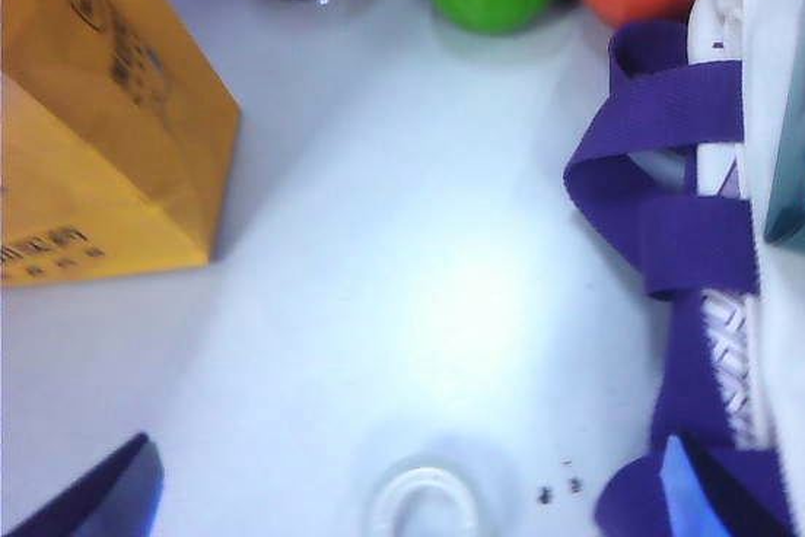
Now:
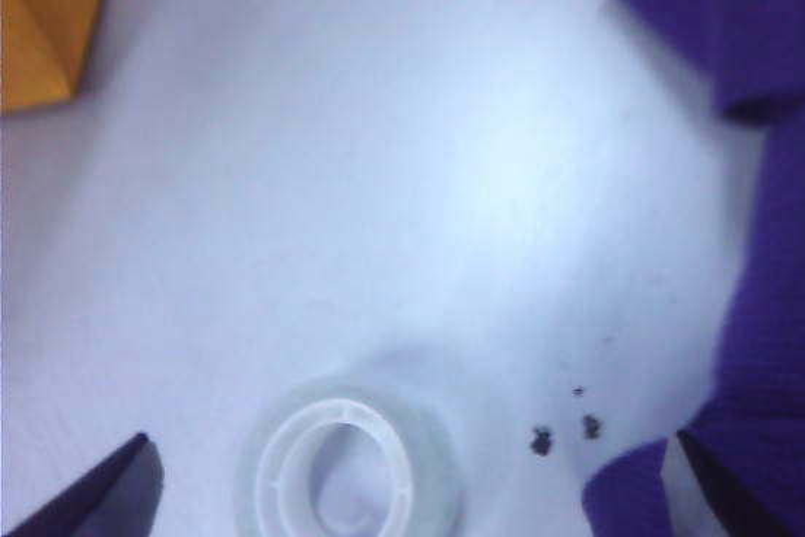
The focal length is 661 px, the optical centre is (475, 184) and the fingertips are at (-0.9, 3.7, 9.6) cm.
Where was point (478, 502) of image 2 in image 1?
[506, 535]
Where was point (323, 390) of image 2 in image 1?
[412, 463]
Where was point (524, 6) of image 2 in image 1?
[523, 212]
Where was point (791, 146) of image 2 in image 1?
[684, 314]
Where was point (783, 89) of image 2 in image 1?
[680, 285]
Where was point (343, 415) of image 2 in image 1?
[425, 479]
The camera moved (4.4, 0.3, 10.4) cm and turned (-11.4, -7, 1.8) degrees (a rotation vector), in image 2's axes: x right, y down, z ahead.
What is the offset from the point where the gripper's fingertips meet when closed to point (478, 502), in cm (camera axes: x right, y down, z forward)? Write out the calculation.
Same point in image 1: (506, 535)
Lens distortion: small
Corrected for the turn = (506, 535) rotated by (11.4, 7, -1.8) degrees = (591, 382)
Parallax in y = 382 - 502 = -120 px
Pixels from centre = 382 - 184 = 198 px
Depth = (focal length * move down - pixels from centre * move ahead) / parallax = (661 * 0.3 - 198 * 10.4) / (-120) = (198.3 - 2059.2) / (-120) = -1860.9 / (-120) = 15.5 cm
Right of the camera = (x - centre x) * depth / focal length = (478 - 475) * 15.5 / 661 = 0.1 cm
Down from the camera = (y - centre y) * depth / focal length = (502 - 184) * 15.5 / 661 = 7.5 cm
Offset = (right, down, depth) - fingertips = (0.1, 7.5, 15.5) - (-0.9, 3.7, 9.6) = (1.0, 3.8, 5.9) cm
Would closing now pinch that exact spot? no
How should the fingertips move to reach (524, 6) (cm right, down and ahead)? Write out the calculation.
Same point in image 1: (523, 212)
Lens distortion: small
Corrected for the turn = (523, 212) rotated by (11.4, 7, -1.8) degrees = (605, 76)
Parallax in x = 605 - 524 = 81 px
Pixels from centre = 605 - 475 = 130 px
Depth = (focal length * move right - pixels from centre * move ahead) / parallax = (661 * 4.4 - 130 * 10.4) / 81 = (2908.4 - 1352) / 81 = 1556.4 / 81 = 19.2 cm
Right of the camera = (x - centre x) * depth / focal length = (524 - 475) * 19.2 / 661 = 1.4 cm
Down from the camera = (y - centre y) * depth / focal length = (6 - 184) * 19.2 / 661 = -5.2 cm
Offset = (right, down, depth) - fingertips = (1.4, -5.2, 19.2) - (-0.9, 3.7, 9.6) = (2.3, -8.9, 9.6) cm
Would closing now pinch that exact spot? no
